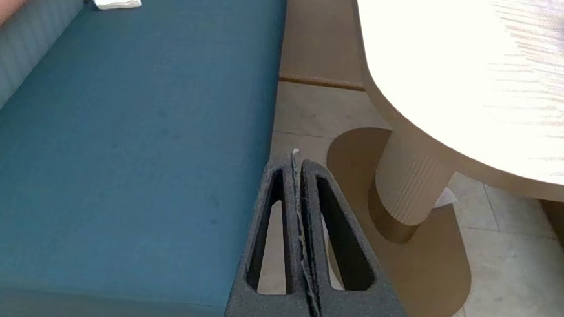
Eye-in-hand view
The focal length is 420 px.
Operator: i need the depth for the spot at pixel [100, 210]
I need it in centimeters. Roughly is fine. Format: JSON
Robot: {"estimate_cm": 64}
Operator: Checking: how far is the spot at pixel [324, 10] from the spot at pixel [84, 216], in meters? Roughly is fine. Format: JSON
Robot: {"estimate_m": 1.20}
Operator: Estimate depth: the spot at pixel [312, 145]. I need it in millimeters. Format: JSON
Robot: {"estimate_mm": 1486}
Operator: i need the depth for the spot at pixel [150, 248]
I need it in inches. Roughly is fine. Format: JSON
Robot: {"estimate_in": 24}
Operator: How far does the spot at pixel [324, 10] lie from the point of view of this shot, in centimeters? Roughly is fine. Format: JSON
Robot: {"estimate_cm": 155}
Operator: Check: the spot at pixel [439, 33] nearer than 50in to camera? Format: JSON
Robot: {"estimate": true}
